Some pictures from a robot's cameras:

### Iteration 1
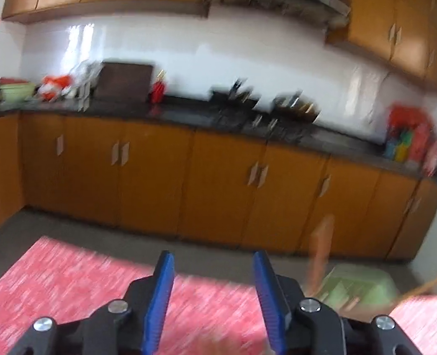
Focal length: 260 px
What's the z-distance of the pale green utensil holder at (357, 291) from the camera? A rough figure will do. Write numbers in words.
One foot.
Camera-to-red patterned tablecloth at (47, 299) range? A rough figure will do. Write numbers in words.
One foot.
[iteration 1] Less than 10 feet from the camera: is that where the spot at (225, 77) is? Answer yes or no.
Yes.

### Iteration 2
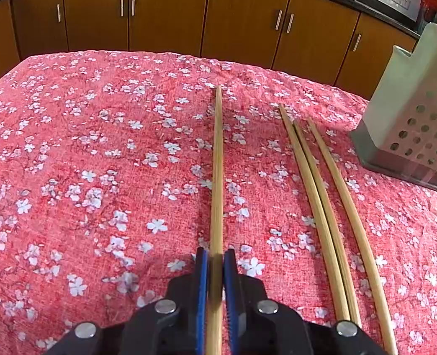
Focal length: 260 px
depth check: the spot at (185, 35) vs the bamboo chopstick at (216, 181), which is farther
The spot at (185, 35).
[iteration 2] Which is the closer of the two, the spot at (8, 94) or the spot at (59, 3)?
The spot at (8, 94).

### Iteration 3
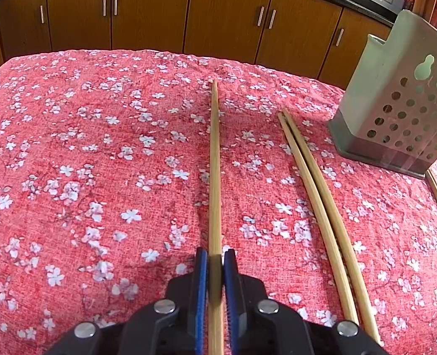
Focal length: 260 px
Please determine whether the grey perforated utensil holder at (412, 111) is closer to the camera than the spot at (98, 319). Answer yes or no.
No.
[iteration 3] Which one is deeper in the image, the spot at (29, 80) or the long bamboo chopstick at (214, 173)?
The spot at (29, 80).
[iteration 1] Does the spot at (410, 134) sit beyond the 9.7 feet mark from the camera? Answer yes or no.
No.
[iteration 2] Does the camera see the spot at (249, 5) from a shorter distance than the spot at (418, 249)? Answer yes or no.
No.
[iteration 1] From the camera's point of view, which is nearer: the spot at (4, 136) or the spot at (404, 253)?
The spot at (4, 136).
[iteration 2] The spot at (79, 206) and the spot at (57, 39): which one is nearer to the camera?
The spot at (79, 206).
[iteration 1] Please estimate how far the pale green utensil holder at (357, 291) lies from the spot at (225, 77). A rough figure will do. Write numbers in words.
Six feet.
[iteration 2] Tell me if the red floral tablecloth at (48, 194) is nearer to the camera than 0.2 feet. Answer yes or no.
No.
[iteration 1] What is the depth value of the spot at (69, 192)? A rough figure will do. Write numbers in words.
Five feet.
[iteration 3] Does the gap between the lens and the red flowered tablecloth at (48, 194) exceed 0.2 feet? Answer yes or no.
Yes.
